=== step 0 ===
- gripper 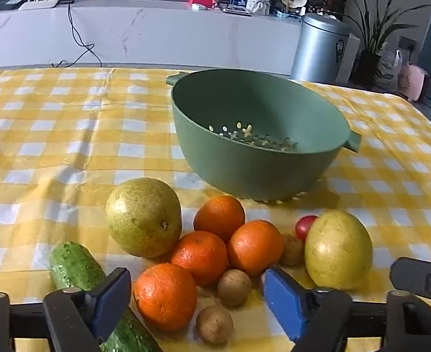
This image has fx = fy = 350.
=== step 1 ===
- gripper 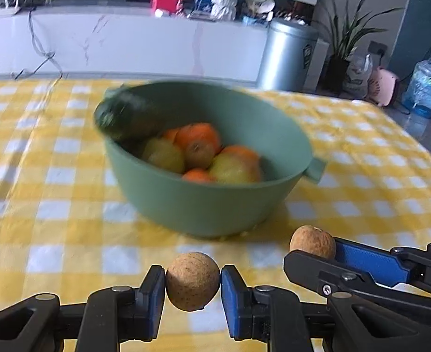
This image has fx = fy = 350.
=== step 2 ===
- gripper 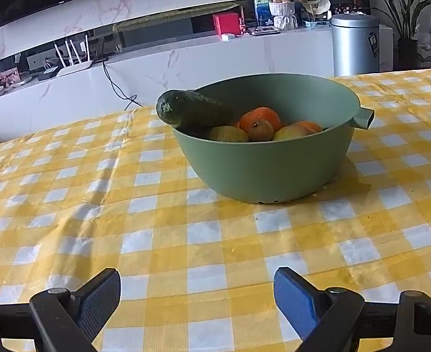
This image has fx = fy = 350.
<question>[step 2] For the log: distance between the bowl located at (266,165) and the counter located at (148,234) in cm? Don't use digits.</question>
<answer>twelve centimetres</answer>
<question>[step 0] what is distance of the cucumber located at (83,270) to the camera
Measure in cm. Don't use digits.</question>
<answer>twenty-two centimetres</answer>
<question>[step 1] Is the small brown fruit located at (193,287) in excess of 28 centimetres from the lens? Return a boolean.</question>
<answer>false</answer>
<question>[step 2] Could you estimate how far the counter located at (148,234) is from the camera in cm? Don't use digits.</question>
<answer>thirty-two centimetres</answer>
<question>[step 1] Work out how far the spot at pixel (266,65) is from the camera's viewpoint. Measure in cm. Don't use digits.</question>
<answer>one hundred sixty-seven centimetres</answer>
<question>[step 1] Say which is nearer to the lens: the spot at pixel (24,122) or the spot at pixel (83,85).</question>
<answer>the spot at pixel (24,122)</answer>
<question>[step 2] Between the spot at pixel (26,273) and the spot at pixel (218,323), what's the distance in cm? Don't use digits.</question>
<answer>nineteen centimetres</answer>
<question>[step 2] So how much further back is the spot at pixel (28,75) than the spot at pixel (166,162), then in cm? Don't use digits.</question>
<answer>one hundred forty centimetres</answer>
